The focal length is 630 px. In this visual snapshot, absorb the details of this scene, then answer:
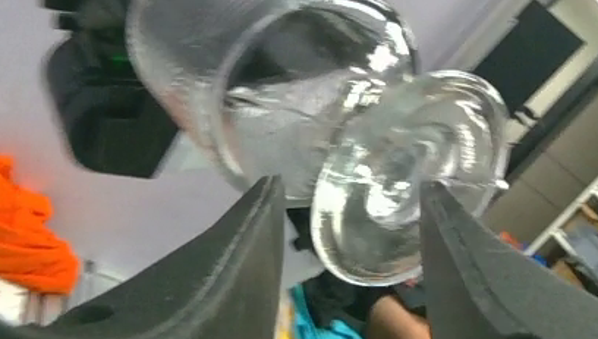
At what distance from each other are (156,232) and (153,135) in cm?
57.5

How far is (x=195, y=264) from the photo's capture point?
0.312 feet

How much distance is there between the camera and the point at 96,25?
33.3 centimetres

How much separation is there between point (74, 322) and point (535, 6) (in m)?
0.990

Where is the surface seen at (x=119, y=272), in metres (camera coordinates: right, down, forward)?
(-0.250, 0.142, 0.933)

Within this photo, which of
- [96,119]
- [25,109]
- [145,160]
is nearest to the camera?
[96,119]

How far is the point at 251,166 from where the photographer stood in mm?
178

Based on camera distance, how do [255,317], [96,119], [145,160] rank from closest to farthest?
1. [255,317]
2. [96,119]
3. [145,160]

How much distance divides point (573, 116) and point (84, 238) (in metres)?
4.319

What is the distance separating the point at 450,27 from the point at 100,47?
24.23 inches

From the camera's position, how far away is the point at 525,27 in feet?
3.135

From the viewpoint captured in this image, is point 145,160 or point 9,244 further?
point 9,244

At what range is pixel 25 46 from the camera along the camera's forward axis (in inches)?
28.90

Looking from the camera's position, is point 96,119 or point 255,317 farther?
point 96,119

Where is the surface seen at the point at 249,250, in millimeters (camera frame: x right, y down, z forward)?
(-7, 12, 102)

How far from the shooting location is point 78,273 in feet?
2.877

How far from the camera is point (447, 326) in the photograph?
98 mm

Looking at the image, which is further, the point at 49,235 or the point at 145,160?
the point at 49,235

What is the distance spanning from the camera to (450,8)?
32.96 inches

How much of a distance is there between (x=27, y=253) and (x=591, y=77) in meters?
4.668

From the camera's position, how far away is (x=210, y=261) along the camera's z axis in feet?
0.317

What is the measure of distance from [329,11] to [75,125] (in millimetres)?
226

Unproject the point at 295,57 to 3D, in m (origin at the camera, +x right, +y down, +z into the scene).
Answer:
(-0.001, -0.029, 0.163)
